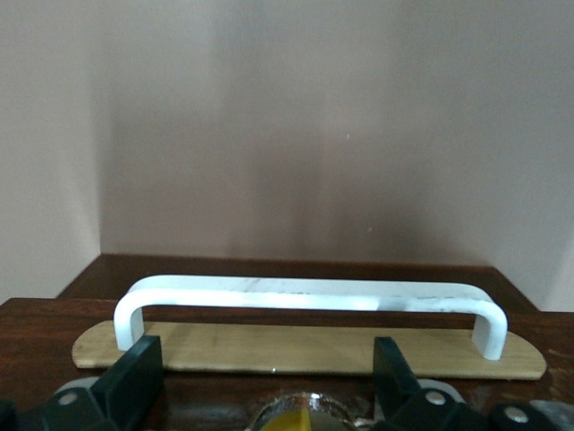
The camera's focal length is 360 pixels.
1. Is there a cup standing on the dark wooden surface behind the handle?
No, there isn't.
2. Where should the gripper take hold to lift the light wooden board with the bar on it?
Around the middle of the raised bar.
3. Compute the depth of the white bar handle near (x=305, y=293) in camera coordinates. Use centimeters. Use a full sentence.
The z-distance from the camera to the white bar handle near (x=305, y=293) is 14.2 centimetres.
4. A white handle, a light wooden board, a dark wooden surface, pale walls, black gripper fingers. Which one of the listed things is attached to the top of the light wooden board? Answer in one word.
Handle
5. From this vantage point, how far off is the point at (x=391, y=309)? Use centimeters. Use a full sentence.
The distance from the camera to the point at (x=391, y=309) is 14.3 centimetres.
